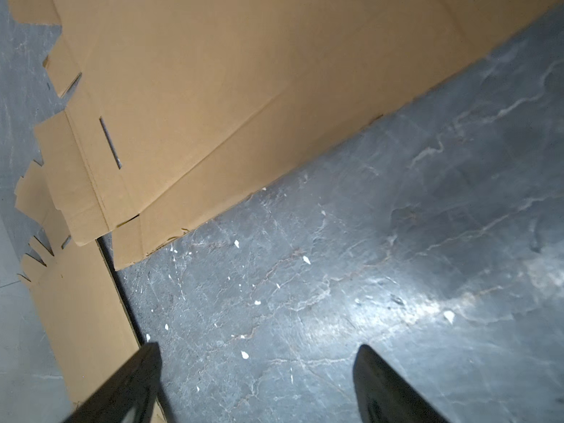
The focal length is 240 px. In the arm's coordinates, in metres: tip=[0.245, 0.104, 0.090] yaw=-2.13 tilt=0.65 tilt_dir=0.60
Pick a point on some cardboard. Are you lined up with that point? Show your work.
Cardboard: pixel (225, 89)
Where the gripper would land if lowered vertically: (323, 275)
Offset right in the image ≈ -0.077 m
Offset up in the image ≈ 0.116 m
Image right, in the arm's axes = (cos(yaw), sin(yaw)) = (cos(-2.13), sin(-2.13)) = (-0.531, -0.848)
Image up, in the arm's axes = (-sin(yaw), cos(yaw)) = (0.848, -0.531)
Move = offset right × image right + offset up × image up = -0.077 × (-0.531, -0.848) + 0.116 × (0.848, -0.531) = (0.139, 0.004) m
New position = tip + move = (0.245, 0.104) + (0.139, 0.004) = (0.384, 0.108) m
Distance to move = √(0.139² + 0.004²) = 0.139 m
Lined up (within 0.02 m)? 0.139 ≥ 0.02, so no
